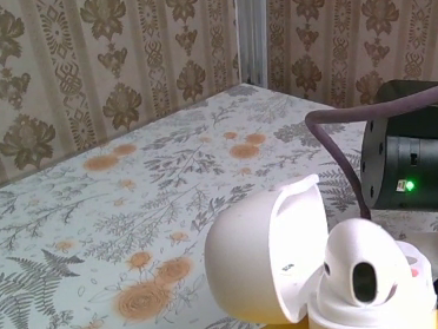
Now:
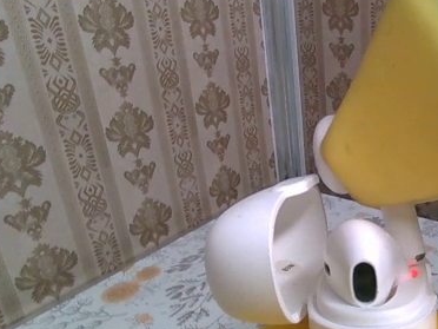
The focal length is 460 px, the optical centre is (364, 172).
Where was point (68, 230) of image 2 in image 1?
[46, 104]
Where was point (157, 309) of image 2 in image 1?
[138, 177]
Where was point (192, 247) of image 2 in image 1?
[164, 131]
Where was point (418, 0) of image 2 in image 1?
moved
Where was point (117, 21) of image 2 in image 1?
out of view
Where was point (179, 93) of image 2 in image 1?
out of view
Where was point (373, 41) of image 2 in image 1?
moved
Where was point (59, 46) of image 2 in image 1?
out of view
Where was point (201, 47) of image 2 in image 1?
out of view
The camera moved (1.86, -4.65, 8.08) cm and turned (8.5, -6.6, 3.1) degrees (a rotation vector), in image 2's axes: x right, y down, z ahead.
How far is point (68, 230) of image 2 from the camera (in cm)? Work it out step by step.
In image 1: (46, 104)
Lens distortion: too large to triangulate
Estimated depth: about 55.3 cm
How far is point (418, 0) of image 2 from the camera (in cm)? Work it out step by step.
In image 1: it moved, so can't triangulate
Estimated depth: about 6.2 cm
